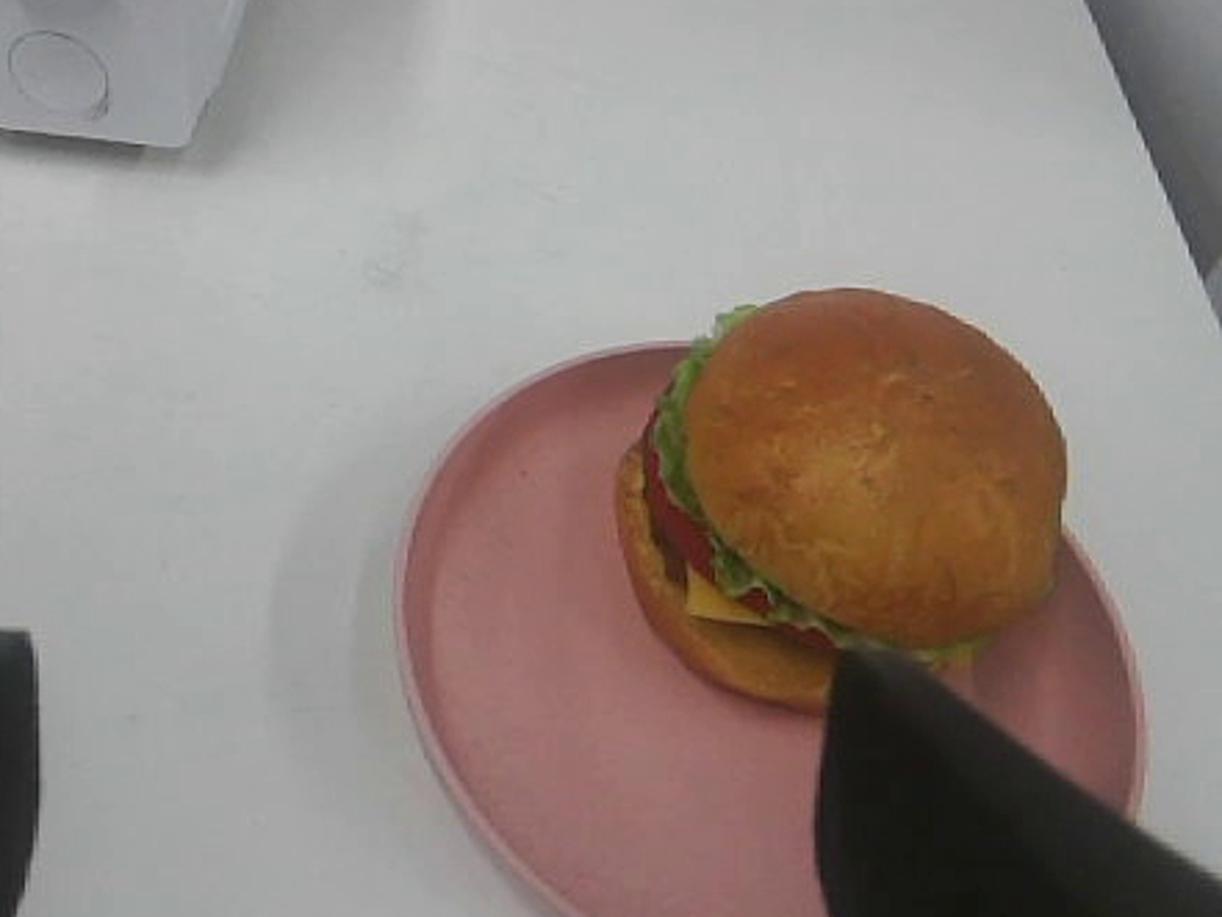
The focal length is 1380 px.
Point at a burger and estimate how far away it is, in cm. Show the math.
Location: (849, 494)
Edge pixels: (623, 560), (1052, 418)
Apparent size = sqrt((1052 - 623)^2 + (560 - 418)^2) = 452 px
Actual size ≈ 11.4 cm
Depth = focal length * actual size / apparent size = 1380 * 11.4 / 452 = 34.8 cm
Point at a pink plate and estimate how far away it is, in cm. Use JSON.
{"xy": [586, 732], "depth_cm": 37.0}
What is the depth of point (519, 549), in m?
0.406
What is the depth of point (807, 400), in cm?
32.6
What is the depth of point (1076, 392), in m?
0.473
